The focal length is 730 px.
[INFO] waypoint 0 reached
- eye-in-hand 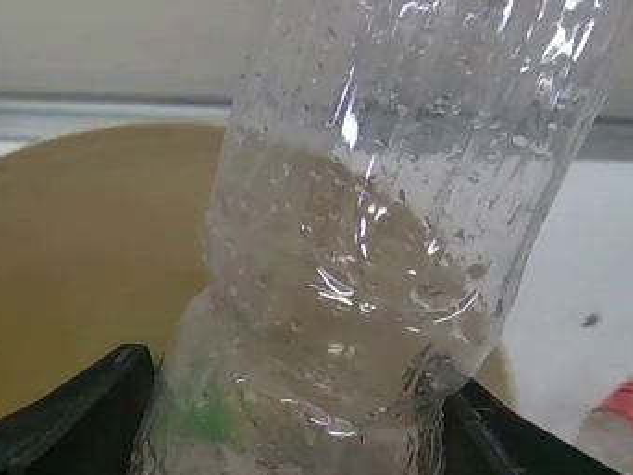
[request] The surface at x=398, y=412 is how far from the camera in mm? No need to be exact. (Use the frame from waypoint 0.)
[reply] Approx. 130 mm
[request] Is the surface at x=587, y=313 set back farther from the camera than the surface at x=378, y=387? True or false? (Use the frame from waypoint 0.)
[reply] True
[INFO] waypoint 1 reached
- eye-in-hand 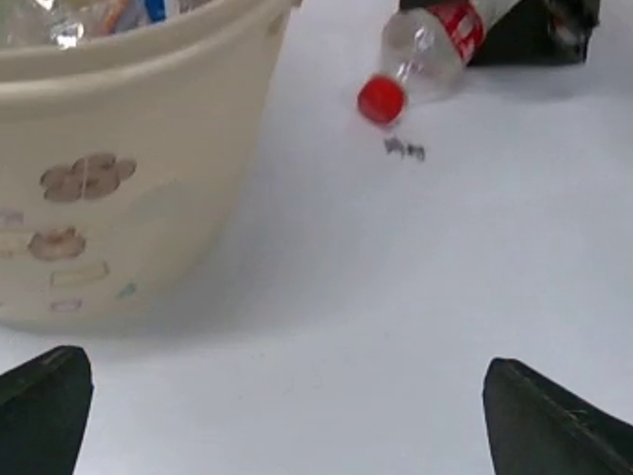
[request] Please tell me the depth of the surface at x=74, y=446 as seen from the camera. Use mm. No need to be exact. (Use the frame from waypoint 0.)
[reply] Approx. 98 mm
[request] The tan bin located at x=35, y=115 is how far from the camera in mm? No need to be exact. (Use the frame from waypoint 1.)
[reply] Approx. 208 mm
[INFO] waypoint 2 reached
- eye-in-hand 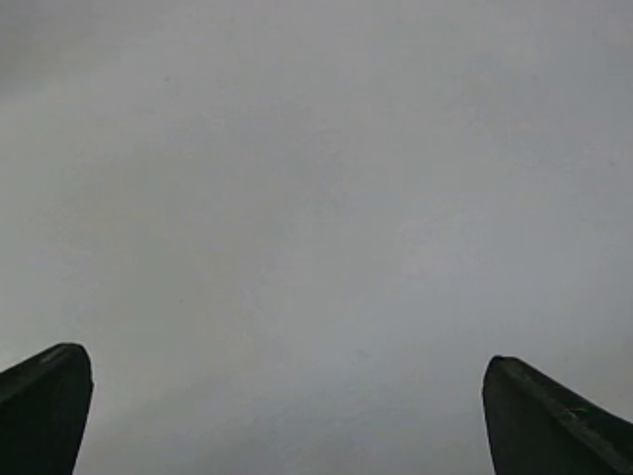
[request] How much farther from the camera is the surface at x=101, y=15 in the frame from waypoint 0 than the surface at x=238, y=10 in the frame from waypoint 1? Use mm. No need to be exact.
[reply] 319 mm
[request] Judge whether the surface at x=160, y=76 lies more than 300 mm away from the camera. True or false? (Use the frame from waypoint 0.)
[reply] True
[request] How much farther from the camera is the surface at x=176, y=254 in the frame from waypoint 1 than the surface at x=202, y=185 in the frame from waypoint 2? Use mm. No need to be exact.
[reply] 61 mm
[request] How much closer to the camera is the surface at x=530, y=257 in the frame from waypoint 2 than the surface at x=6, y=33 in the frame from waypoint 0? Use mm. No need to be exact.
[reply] 197 mm
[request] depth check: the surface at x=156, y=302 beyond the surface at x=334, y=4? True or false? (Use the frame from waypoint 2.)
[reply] False
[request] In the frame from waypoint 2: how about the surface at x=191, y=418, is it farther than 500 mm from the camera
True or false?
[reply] False
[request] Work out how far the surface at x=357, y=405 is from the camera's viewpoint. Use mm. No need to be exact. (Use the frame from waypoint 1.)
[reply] Approx. 417 mm
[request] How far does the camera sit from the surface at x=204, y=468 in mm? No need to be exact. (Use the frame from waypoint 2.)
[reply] Approx. 280 mm
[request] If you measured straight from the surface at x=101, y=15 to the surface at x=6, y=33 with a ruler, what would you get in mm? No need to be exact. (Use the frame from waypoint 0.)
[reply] Approx. 80 mm
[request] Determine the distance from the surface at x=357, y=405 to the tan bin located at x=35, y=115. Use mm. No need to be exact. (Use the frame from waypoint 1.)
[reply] Approx. 268 mm
